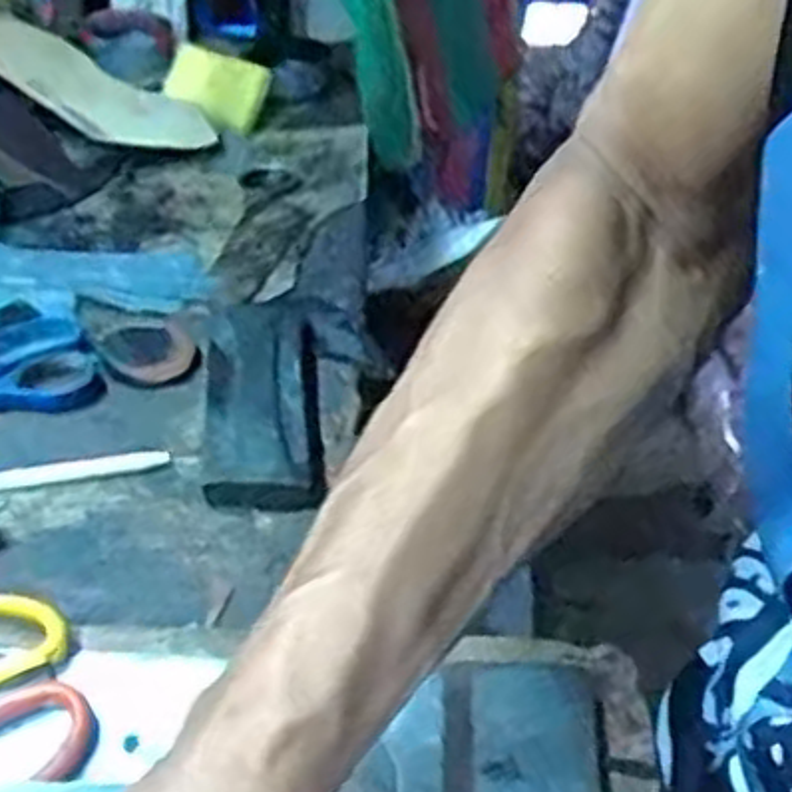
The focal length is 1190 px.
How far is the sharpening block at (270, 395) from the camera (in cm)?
62.0
